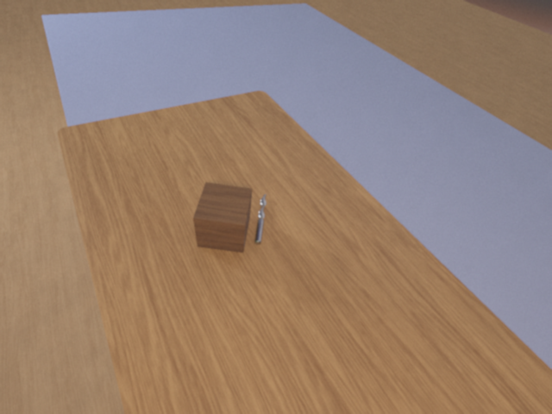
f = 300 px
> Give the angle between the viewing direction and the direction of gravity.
42 degrees
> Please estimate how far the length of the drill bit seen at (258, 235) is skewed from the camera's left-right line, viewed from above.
85 degrees
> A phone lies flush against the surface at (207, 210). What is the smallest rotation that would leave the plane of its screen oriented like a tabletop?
0 degrees
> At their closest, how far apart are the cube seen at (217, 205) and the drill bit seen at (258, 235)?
0.9 cm
